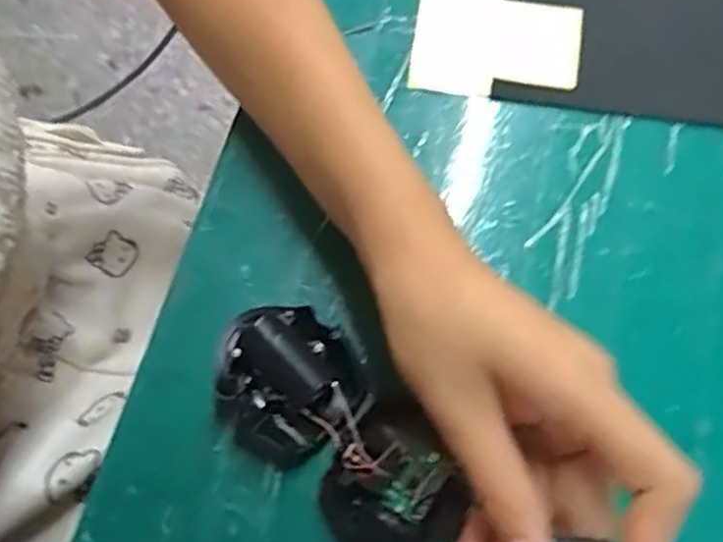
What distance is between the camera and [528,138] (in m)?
0.346

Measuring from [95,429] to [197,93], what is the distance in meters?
0.848

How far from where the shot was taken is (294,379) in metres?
0.291

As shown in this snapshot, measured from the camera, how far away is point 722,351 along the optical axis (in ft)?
0.990

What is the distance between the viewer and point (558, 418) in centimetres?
21.1

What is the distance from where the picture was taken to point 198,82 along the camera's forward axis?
1181 millimetres

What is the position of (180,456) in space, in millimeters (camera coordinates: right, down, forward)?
(-73, 75, 297)

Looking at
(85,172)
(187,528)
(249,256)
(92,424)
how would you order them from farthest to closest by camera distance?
(85,172) → (92,424) → (249,256) → (187,528)

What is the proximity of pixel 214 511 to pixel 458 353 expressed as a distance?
0.421 ft

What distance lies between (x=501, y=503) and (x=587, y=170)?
181 mm

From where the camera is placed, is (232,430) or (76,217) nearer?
(232,430)

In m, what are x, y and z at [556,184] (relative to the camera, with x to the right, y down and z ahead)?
(0.090, -0.040, 0.337)

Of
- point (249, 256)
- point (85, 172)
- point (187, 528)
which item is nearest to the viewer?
point (187, 528)

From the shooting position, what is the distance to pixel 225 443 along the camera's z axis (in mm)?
298

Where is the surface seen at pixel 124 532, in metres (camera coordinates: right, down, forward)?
(-0.093, 0.102, 0.287)

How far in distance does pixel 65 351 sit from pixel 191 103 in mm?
807

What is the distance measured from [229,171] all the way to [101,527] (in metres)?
0.163

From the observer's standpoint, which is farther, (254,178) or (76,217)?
(76,217)

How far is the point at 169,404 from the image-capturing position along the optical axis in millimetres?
305

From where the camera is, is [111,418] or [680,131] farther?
[111,418]

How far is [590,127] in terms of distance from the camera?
346 mm

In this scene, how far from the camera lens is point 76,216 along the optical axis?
46.2cm
